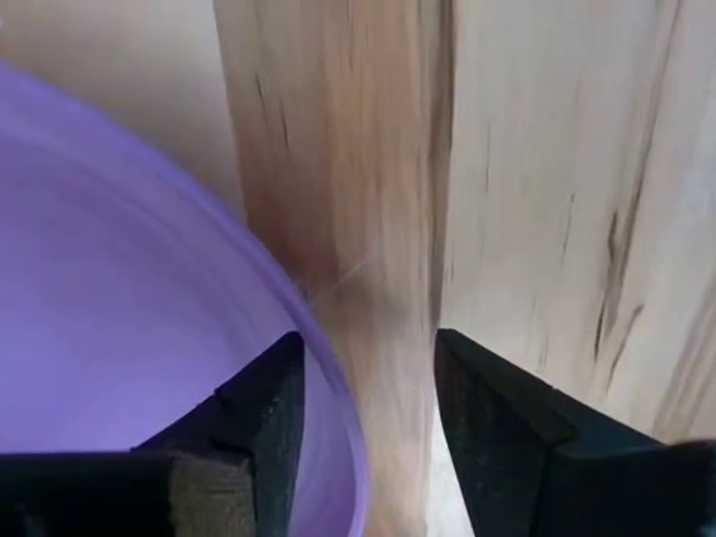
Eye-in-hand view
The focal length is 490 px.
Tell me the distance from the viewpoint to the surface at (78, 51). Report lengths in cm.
9.5 centimetres or so.
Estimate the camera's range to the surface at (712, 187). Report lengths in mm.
98 millimetres, roughly.
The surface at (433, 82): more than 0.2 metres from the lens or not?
no
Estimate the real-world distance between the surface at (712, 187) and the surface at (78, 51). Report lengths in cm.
Roughly 13.0 centimetres in a straight line.
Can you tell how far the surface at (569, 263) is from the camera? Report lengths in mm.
Somewhere near 109 millimetres.
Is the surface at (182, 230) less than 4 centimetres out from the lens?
no
